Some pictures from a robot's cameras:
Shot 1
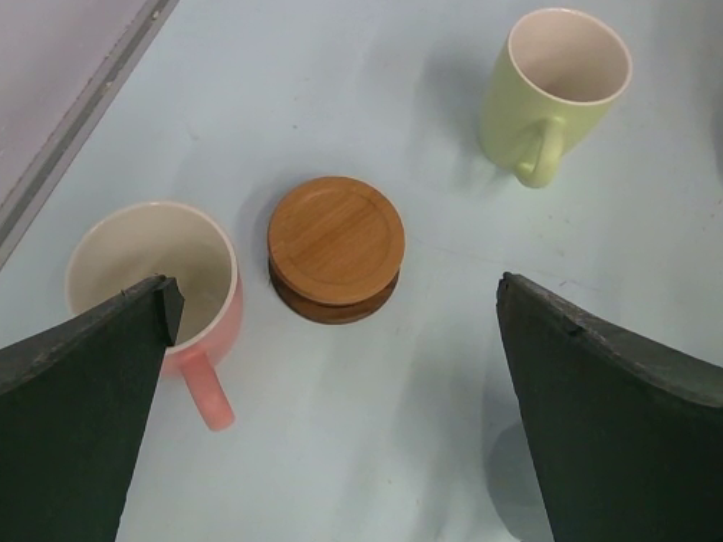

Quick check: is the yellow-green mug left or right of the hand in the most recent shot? right
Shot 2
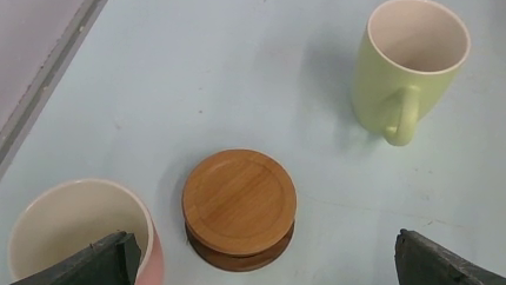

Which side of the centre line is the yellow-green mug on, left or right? right
